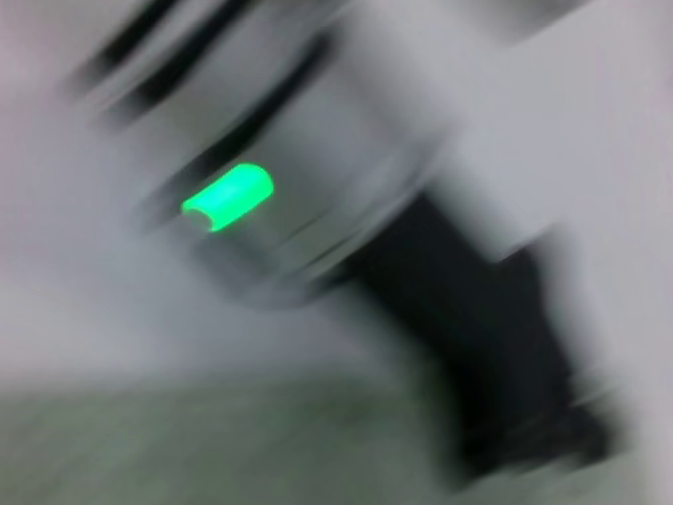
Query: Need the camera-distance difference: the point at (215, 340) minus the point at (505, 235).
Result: About -9.5 cm
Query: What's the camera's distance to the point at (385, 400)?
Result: About 31.7 cm
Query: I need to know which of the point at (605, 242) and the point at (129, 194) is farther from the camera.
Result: The point at (605, 242)
